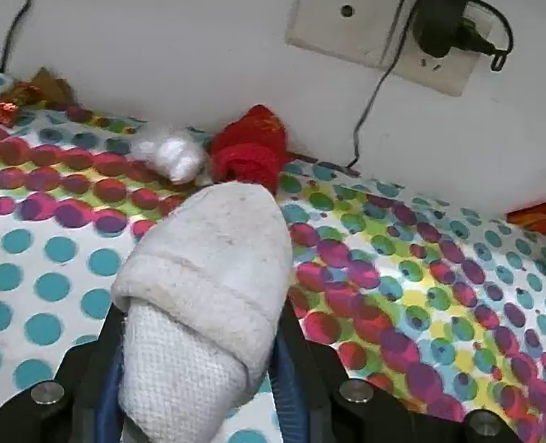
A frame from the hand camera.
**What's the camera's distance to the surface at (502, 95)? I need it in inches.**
14.9in

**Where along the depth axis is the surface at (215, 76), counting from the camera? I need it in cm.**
40.5cm

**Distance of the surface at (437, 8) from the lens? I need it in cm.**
29.5cm

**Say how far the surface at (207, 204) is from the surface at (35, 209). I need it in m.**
0.262m

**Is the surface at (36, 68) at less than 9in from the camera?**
nope

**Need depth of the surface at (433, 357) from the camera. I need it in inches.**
12.6in

